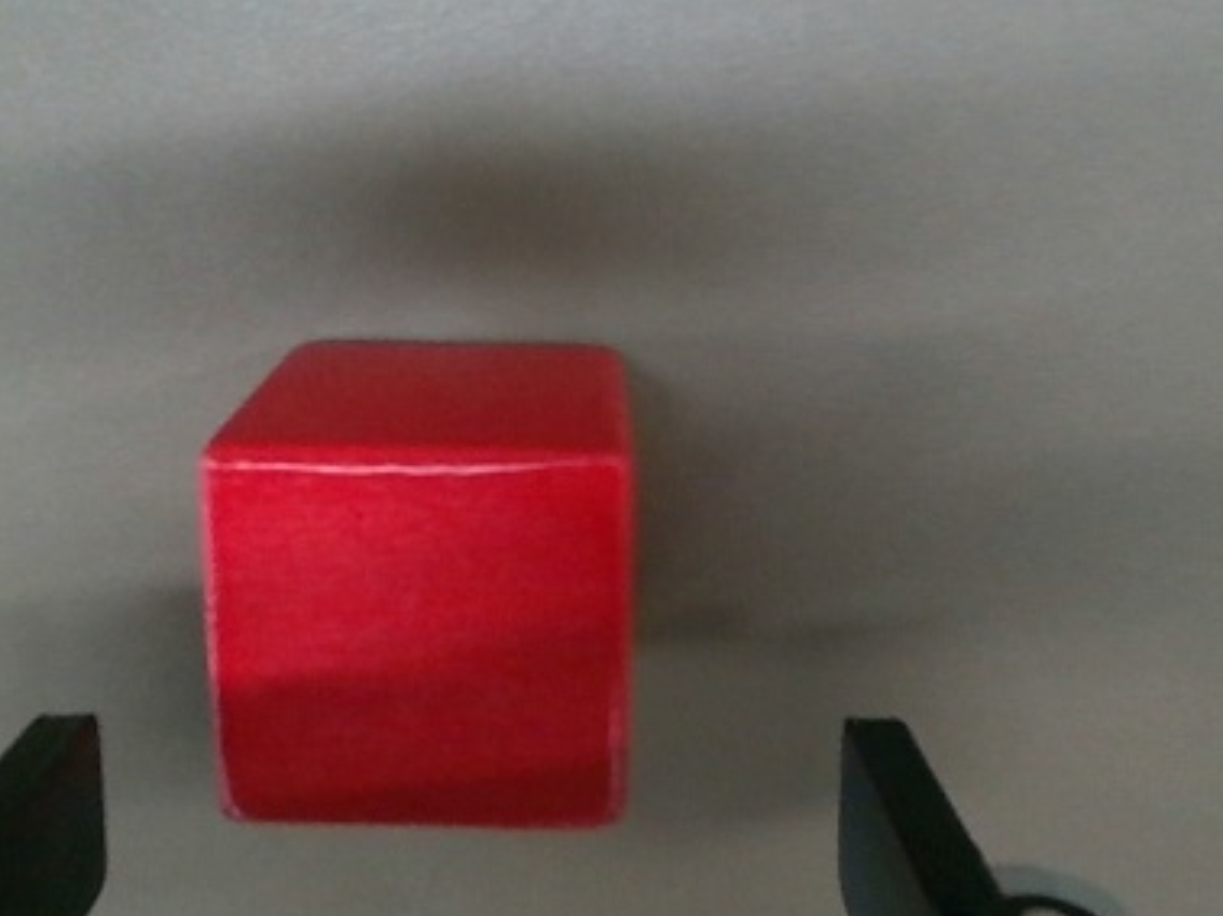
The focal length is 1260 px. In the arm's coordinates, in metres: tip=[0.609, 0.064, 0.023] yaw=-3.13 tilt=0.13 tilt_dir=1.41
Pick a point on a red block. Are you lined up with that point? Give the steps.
Red block: at (418, 503)
Going straight down, the gripper lands at: (487, 658)
Error right in the image: about -0.002 m
Error up in the image: about 0.045 m
Image right, in the arm's axes = (cos(yaw), sin(yaw)) = (cos(-3.13), sin(-3.13)) = (-1.000, -0.012)
Image up, in the arm's axes = (-sin(yaw), cos(yaw)) = (0.012, -1.000)
Move = error right * image right + error up * image up = -0.002 * (-1.000, -0.012) + 0.045 * (0.012, -1.000) = (0.003, -0.045) m
New position = tip + move = (0.609, 0.064) + (0.003, -0.045) = (0.612, 0.019) m
Length of the move = sqrt(0.003^2 + (-0.045)^2) = 0.045 m
Lined up (within 0.02 m)? 0.045 >= 0.02, so no
